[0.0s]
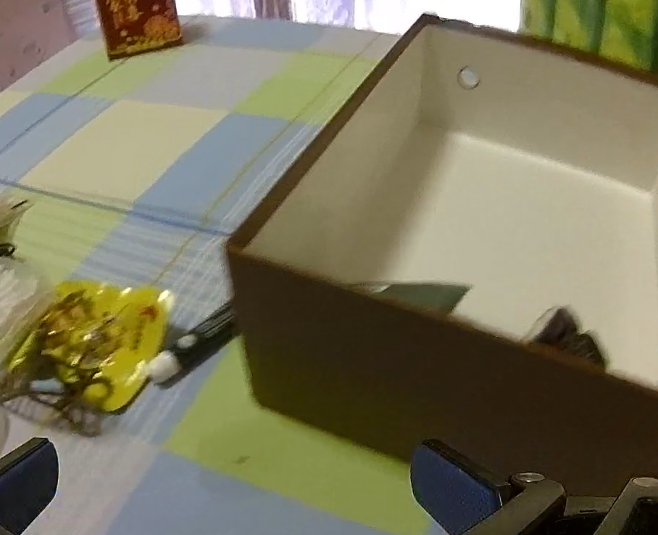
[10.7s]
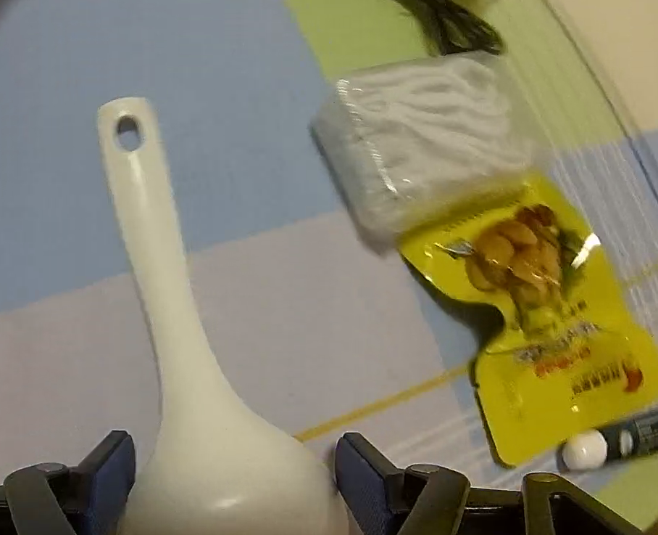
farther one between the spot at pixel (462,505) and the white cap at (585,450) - the white cap at (585,450)
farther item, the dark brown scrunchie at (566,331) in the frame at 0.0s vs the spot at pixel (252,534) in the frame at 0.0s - the dark brown scrunchie at (566,331) in the frame at 0.0s
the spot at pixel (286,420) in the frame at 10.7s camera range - 16 centimetres
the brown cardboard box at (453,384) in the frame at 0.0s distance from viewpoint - 21 centimetres
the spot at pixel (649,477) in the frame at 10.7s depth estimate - 19 centimetres
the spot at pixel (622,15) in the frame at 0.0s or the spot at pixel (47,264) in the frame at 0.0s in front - the spot at pixel (47,264) in the frame at 0.0s
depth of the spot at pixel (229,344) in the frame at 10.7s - 16 centimetres
